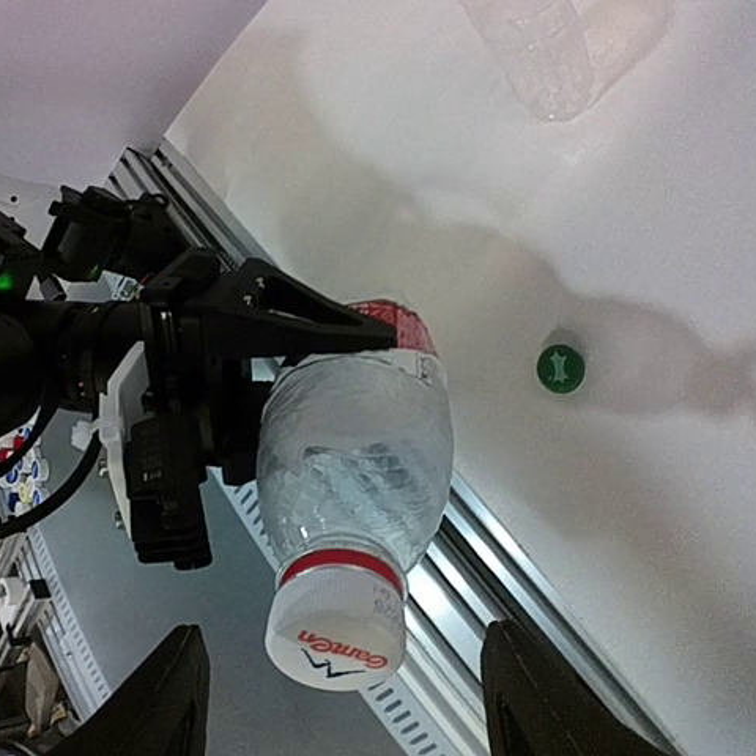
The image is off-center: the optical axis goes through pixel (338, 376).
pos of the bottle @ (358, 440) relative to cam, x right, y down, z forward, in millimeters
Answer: (6, 20, 170)
